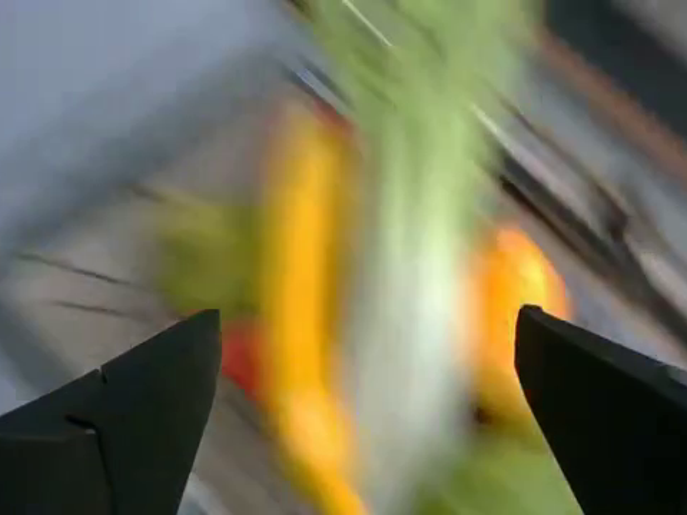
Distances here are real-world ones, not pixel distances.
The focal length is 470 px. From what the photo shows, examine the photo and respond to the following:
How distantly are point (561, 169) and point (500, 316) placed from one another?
167 millimetres

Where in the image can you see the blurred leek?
(415, 258)

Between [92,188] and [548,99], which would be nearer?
[92,188]

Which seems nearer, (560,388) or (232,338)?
(560,388)

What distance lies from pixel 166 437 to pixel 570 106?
0.415 m

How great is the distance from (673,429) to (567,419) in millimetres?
24

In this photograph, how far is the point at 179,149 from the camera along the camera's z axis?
32.3 cm

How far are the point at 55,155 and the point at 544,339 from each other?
32.6 cm

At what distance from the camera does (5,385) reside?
264 mm

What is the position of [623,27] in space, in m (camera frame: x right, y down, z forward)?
(0.258, -0.212, 0.431)

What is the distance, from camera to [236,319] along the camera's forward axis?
27.6cm

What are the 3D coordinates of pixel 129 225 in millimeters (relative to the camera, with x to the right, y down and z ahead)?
(-141, -21, 303)

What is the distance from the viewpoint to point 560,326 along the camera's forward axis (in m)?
0.094

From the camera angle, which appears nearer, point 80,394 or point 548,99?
point 80,394

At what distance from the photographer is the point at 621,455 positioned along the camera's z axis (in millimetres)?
74

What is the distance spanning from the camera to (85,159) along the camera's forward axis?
1.013 feet

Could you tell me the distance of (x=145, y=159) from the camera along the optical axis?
0.317 meters

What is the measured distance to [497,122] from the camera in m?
0.370
